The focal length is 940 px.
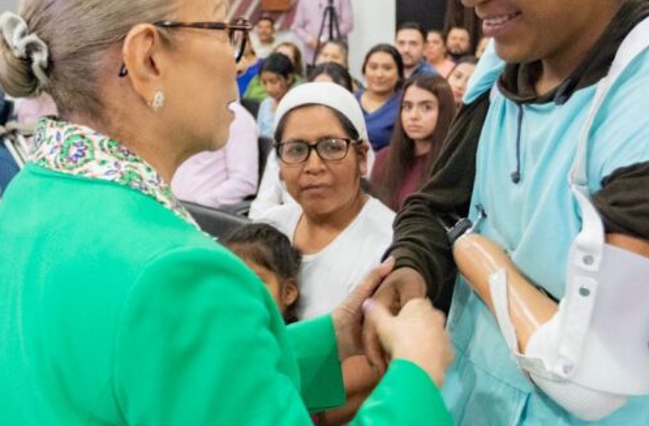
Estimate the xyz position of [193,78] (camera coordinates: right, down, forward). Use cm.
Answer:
(-13, -14, 95)

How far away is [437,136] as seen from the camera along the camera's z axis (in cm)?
386

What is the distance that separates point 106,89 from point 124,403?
0.31 m

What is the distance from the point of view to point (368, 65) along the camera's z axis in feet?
19.3

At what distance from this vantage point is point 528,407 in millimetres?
1107

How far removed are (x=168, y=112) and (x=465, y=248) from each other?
415 mm

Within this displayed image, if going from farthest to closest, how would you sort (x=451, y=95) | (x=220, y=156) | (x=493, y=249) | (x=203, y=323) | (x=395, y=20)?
(x=395, y=20) → (x=220, y=156) → (x=451, y=95) → (x=493, y=249) → (x=203, y=323)

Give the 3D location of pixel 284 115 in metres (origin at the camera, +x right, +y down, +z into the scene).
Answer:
(-0.12, -0.29, 2.76)

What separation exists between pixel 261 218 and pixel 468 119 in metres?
1.68

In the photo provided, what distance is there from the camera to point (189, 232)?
0.87 metres

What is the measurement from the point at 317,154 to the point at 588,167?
1586 millimetres

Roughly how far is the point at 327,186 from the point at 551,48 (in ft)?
5.00

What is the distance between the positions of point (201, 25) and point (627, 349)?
539 mm

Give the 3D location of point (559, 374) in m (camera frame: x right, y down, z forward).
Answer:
(0.24, 0.17, 0.99)

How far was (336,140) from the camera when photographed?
2599mm

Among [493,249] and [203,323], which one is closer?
[203,323]

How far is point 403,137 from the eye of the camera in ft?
13.1

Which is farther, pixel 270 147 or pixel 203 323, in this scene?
pixel 270 147

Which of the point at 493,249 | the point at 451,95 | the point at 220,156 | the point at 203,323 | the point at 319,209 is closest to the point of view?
the point at 203,323

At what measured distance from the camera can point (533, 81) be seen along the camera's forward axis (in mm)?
1180

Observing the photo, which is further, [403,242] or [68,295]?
[403,242]

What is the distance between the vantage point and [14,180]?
0.99 m

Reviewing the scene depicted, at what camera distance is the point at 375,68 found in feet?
19.1
